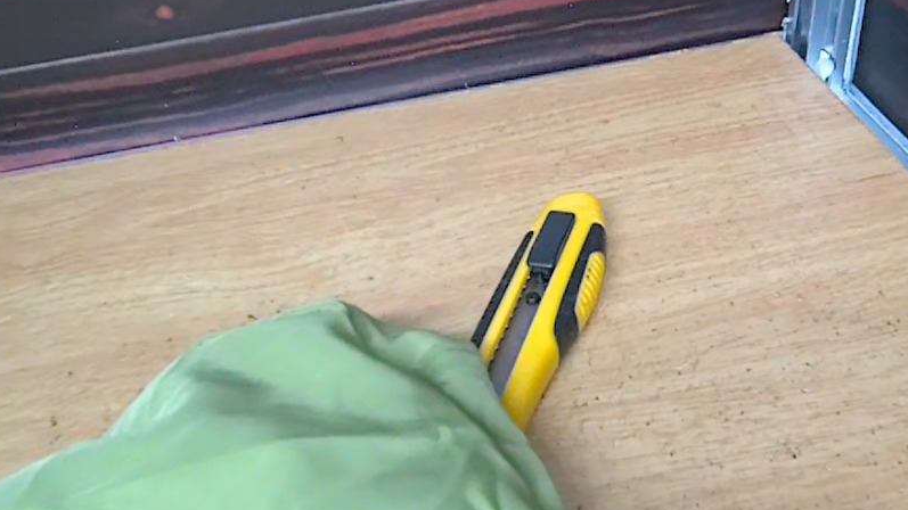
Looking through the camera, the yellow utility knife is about 27.6 centimeters away.
